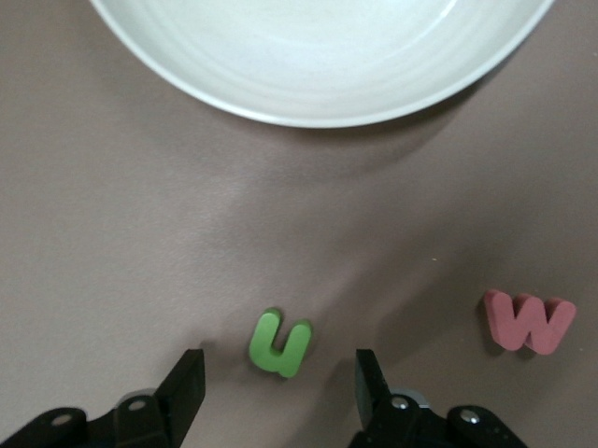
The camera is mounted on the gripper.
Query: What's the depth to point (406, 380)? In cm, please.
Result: About 16.2 centimetres
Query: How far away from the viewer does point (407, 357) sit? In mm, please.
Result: About 162 millimetres
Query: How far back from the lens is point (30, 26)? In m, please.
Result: About 0.161 metres
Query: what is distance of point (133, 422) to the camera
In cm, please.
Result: About 10.3 centimetres
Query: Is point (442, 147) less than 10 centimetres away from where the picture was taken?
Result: No
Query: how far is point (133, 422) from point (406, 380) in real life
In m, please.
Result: About 0.114 metres
